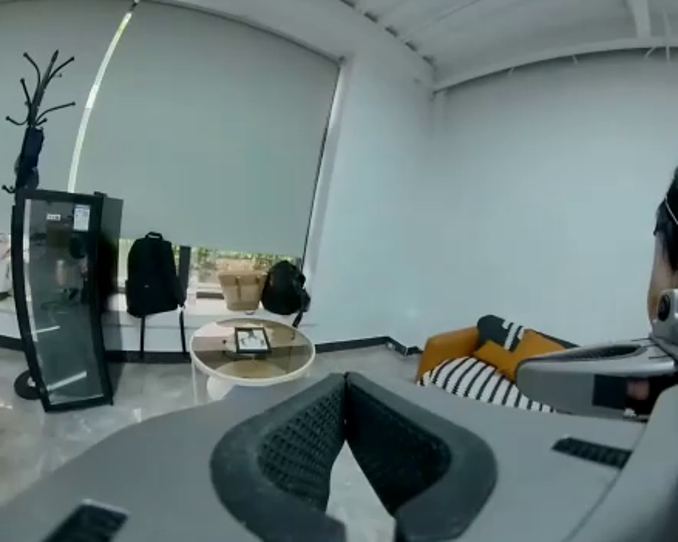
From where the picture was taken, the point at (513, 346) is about 4.5 feet away.
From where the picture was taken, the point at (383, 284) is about 7.3 feet away.
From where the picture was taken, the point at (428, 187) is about 7.3 feet away.
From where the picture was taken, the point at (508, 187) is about 5.3 feet away.
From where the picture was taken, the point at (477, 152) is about 5.9 feet away.
